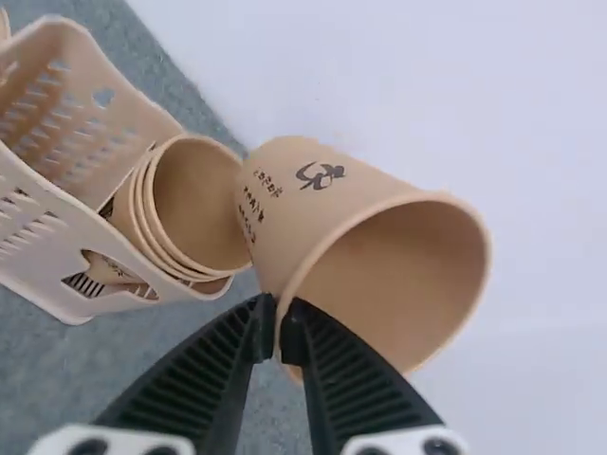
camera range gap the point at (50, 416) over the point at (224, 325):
18.6 centimeters
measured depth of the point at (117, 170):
27.6 centimeters
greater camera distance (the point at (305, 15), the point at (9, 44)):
the point at (305, 15)
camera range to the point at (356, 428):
8.2 centimeters
